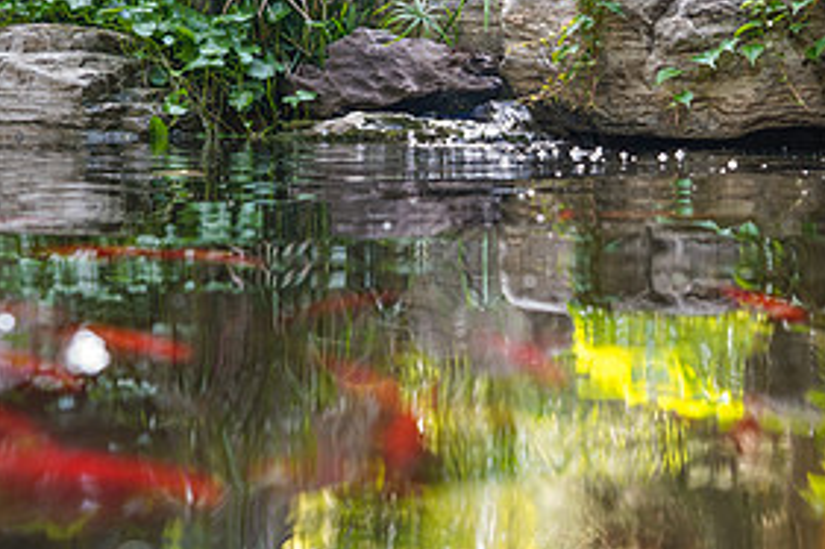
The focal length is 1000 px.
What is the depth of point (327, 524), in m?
0.957
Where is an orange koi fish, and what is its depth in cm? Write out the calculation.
Pixel: (157, 253)
Edge pixels: (45, 251), (265, 265)
Apparent size = √((265 - 45)² + (265 - 251)²) = 220 px
Physical size ≈ 42.3 cm
Distance = focal length · physical size / apparent size = 1000 · 42.3 / 220 = 192.3 cm
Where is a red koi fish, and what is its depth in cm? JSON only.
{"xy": [66, 468], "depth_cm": 101.6}
